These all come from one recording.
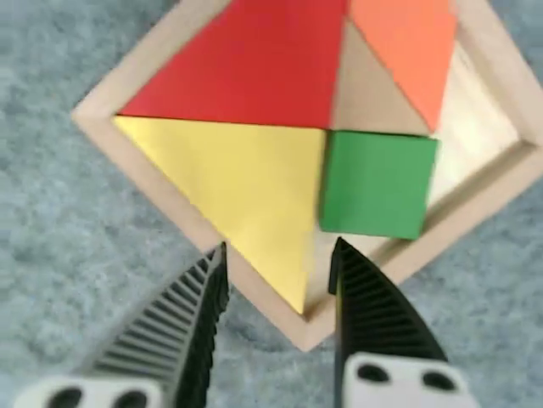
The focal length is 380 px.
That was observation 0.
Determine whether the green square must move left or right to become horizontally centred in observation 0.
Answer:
left
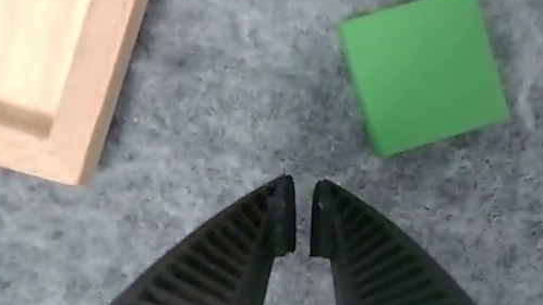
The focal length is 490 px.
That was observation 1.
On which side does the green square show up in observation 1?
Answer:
right
